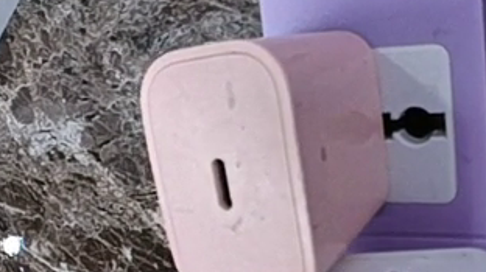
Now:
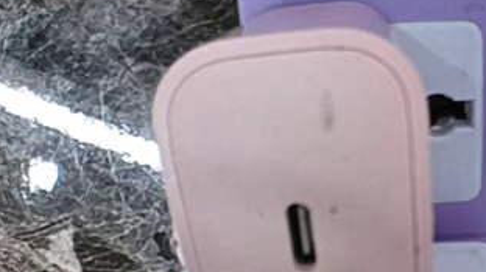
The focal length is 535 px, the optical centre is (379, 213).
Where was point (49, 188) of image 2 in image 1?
hidden
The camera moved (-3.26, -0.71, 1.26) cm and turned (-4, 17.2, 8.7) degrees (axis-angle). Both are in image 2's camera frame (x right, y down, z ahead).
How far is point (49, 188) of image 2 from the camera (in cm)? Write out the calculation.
In image 1: hidden, so can't triangulate
Depth by eye ≈ 12.7 cm
